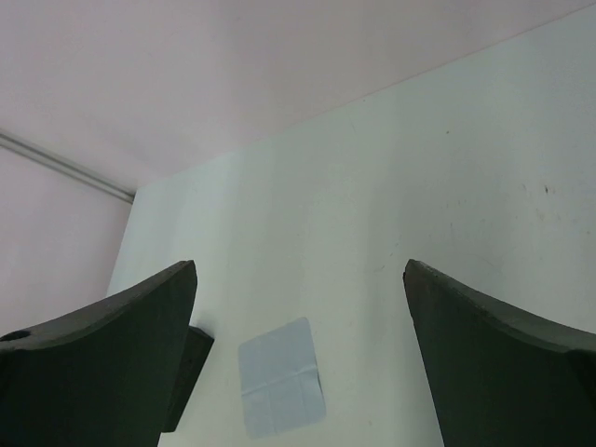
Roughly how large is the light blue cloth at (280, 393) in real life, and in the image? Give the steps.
Actual size ~ 13.4 cm
Opposite edges: (269, 332), (287, 429)
Size in the image = sqrt((287 - 269)**2 + (429 - 332)**2) = 99 px
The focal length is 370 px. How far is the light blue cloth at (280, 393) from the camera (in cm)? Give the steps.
Depth = focal length * actual size / size in the image = 370 * 13.4 / 99 = 50.1 cm
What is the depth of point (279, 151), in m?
0.70
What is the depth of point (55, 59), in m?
0.59
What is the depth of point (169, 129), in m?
0.73
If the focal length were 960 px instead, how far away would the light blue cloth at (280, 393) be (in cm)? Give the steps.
Depth = focal length * actual size / size in the image = 960 * 13.4 / 99 = 129.9 cm
